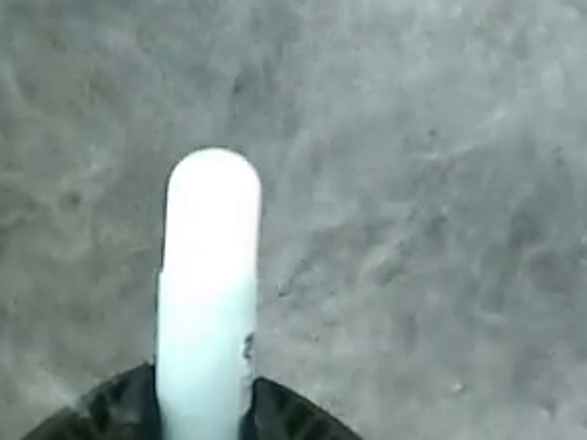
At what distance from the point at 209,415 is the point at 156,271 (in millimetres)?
76

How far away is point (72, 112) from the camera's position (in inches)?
7.62

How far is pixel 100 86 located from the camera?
19.3 cm

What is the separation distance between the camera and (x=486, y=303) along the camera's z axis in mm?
196

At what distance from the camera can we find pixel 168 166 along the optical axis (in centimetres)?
19.4

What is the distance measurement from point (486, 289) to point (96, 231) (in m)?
0.09

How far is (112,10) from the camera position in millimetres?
193

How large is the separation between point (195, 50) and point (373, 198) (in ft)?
0.16

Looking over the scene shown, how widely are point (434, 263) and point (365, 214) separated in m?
0.02

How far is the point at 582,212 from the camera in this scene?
0.20 m

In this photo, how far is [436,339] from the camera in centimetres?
19.6

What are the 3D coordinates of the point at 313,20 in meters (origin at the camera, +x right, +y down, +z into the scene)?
(0.004, -0.042, 0.193)

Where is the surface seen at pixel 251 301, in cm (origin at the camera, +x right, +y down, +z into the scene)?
(-0.6, 1.1, 12.5)

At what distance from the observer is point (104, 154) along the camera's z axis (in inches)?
7.64

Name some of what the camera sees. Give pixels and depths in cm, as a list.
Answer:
- pale blue-white pen (209, 297): 12.1 cm
